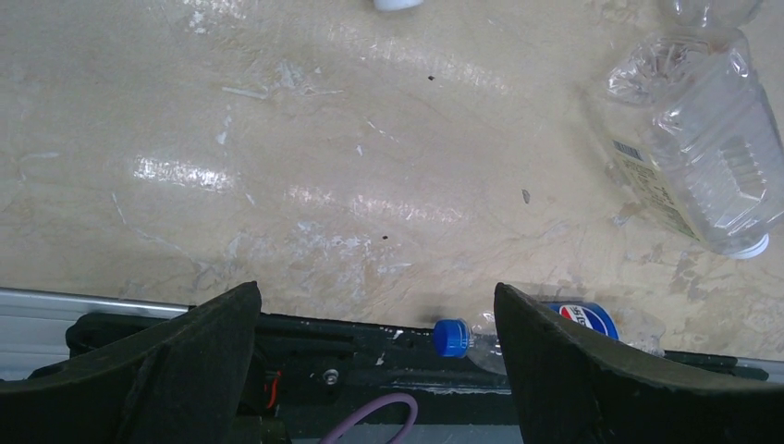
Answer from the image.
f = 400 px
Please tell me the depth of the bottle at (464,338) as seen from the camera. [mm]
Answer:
326 mm
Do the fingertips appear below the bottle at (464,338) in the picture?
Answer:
no
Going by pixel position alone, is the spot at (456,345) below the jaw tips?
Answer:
yes
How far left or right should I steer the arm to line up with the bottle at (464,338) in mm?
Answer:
63 mm right
